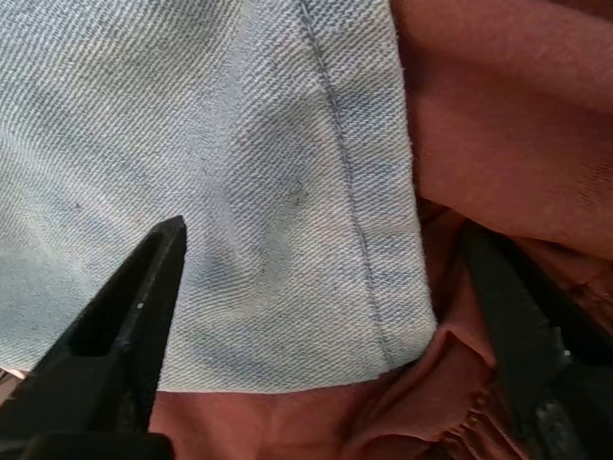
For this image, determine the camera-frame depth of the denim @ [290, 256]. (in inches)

The denim @ [290, 256] sits about 4.7 in away.

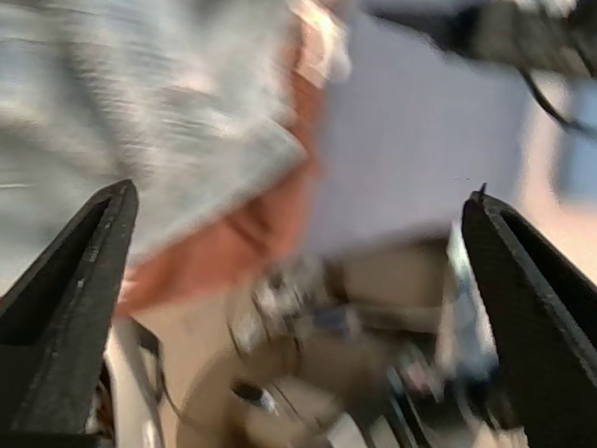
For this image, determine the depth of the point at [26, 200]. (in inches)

The point at [26, 200] sits about 10.9 in away.

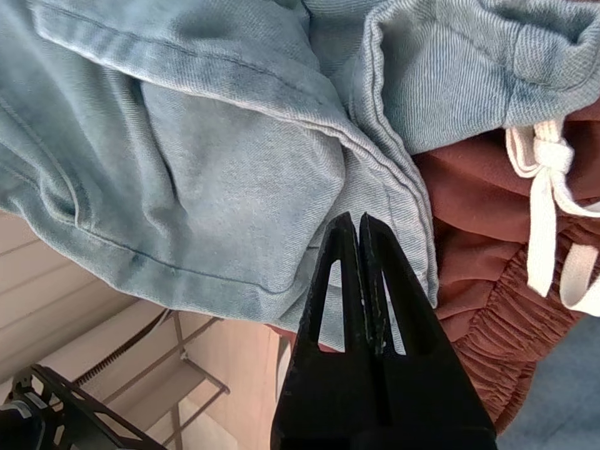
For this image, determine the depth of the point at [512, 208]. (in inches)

The point at [512, 208] sits about 6.7 in away.

